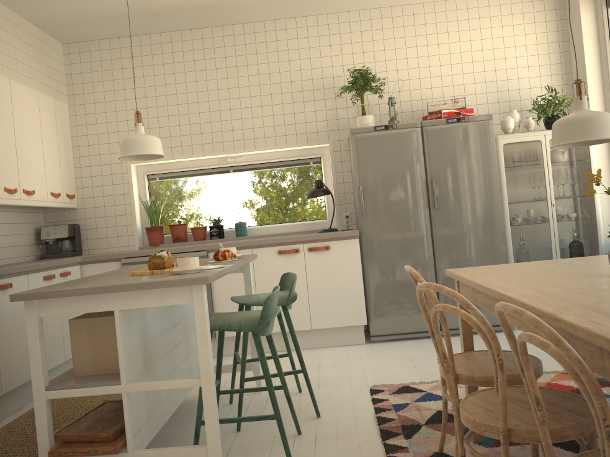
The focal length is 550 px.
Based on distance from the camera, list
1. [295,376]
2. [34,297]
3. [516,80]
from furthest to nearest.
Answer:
1. [516,80]
2. [295,376]
3. [34,297]

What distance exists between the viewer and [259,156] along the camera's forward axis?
5.15 meters

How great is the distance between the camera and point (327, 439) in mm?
2625

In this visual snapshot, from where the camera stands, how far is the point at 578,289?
163 centimetres

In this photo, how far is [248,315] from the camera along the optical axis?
2406mm

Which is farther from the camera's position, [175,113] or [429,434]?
[175,113]

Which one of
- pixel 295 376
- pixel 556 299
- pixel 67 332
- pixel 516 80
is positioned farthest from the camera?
pixel 516 80

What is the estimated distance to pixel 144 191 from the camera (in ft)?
17.1

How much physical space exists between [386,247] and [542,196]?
1.32 meters

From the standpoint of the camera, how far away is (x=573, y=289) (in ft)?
5.42

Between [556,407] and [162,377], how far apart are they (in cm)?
177

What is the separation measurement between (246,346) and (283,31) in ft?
10.5

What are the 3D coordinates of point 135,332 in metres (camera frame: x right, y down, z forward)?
(-0.73, 0.44, 2.36)

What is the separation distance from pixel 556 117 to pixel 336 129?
185 centimetres

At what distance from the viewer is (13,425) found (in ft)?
10.6

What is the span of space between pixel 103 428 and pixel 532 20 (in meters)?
4.70

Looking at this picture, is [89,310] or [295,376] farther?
[295,376]

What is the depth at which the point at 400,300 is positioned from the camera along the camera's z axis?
4448 mm

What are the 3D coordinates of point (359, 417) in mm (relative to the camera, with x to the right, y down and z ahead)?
(284, 980, 2875)

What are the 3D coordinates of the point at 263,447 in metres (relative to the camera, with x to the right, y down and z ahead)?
(-0.20, 1.03, 2.60)

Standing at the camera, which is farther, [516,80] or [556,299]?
[516,80]

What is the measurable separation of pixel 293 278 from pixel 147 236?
2414 mm

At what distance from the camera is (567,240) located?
445 cm
